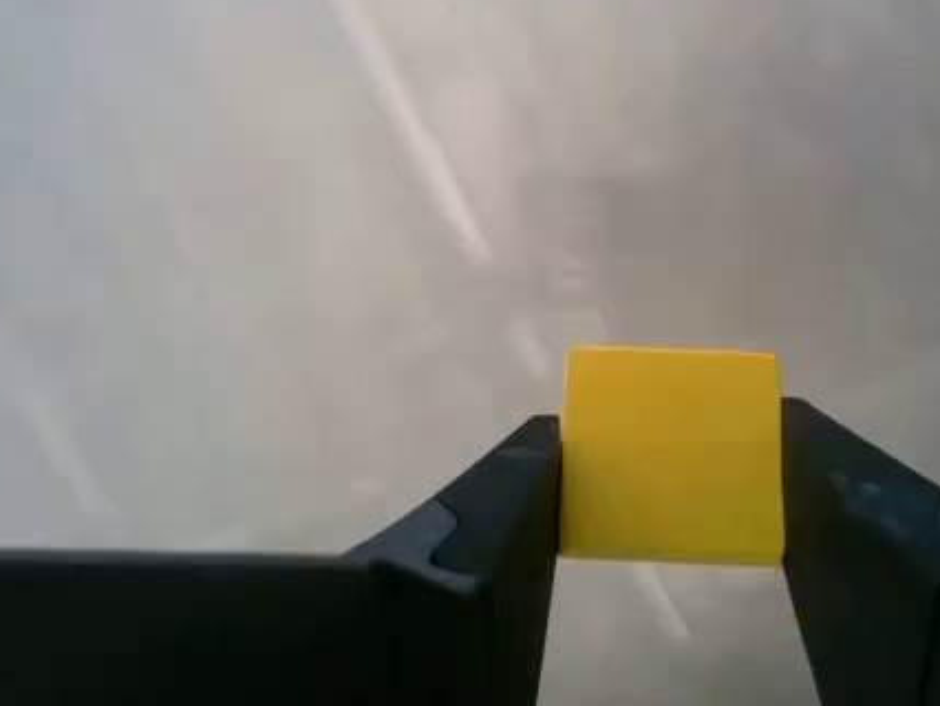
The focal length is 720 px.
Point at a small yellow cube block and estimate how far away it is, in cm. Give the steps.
Position in the image: (671, 455)
Endpoints: (671, 349), (671, 563)
Apparent size = 563 - 349 = 214 px
True size ≈ 2.7 cm
Depth = focal length · true size / apparent size = 720 · 2.7 / 214 = 9.1 cm
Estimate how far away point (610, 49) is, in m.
0.14
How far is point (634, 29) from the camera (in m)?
0.14
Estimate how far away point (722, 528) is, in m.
0.09
